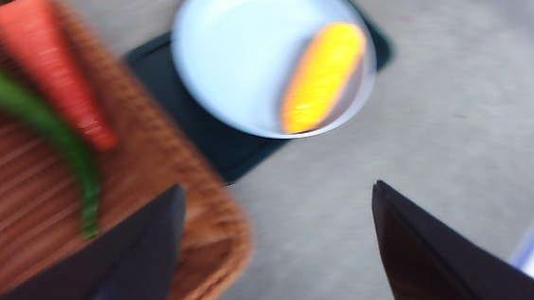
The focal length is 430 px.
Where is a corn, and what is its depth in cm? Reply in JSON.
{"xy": [322, 77], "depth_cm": 42.1}
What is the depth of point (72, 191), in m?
0.352
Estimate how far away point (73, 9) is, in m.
0.440
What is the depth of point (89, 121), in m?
0.358
